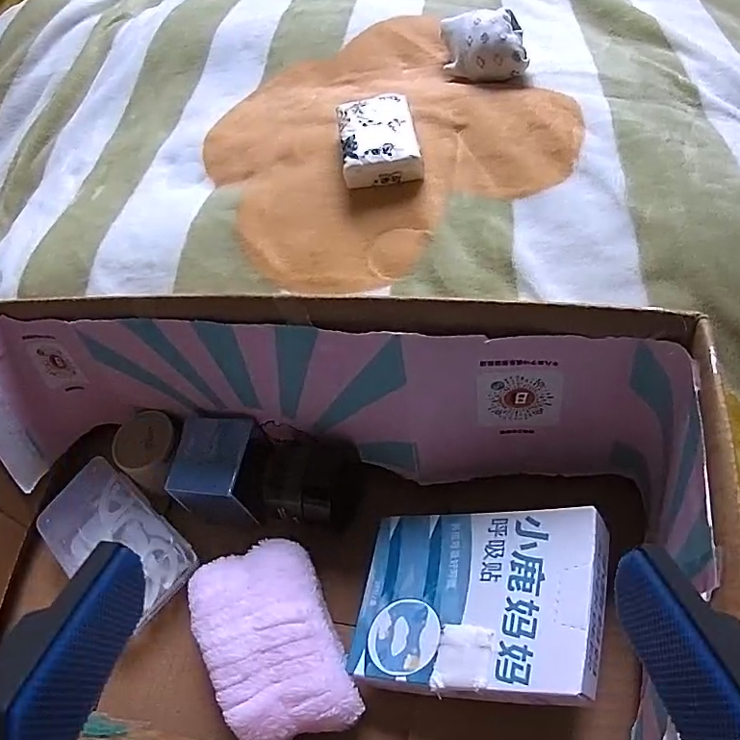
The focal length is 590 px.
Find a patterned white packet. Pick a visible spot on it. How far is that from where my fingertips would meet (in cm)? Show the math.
Where the fingertips would meet: pixel (377, 545), depth ≈ 12.9 cm
Patterned white packet: pixel (378, 141), depth ≈ 32.8 cm
Forward = object depth − fingertip depth = 32.8 − 12.9 = 19.9 cm
Right of the fingertips ≈ 0.2 cm
Down from the fingertips ≈ -17.8 cm
Straight-line distance = √(forward² + right² + down²) = √(19.9² + 0.2² + (-17.8)²) = 26.7 cm
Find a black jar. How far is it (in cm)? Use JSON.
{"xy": [312, 479], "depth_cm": 23.5}
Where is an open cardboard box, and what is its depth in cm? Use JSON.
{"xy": [720, 462], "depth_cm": 13.1}
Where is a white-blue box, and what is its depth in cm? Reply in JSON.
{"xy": [491, 604], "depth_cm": 17.5}
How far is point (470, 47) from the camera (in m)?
0.362
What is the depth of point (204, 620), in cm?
19.7
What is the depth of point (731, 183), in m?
0.260
